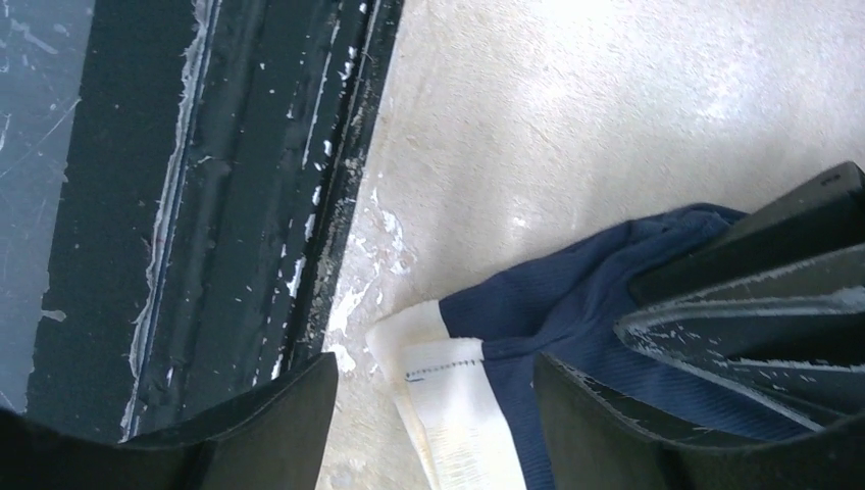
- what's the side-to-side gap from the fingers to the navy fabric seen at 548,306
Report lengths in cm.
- right 4.7 cm
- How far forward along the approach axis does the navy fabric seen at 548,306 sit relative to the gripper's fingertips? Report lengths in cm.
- roughly 3.3 cm
